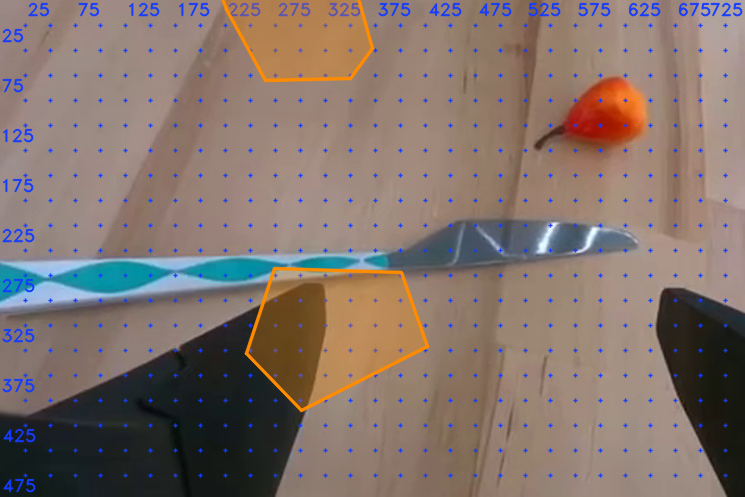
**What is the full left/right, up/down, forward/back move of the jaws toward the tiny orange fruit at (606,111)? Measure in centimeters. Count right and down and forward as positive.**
5.5, -1.4, 13.8

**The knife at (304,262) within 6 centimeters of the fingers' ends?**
no

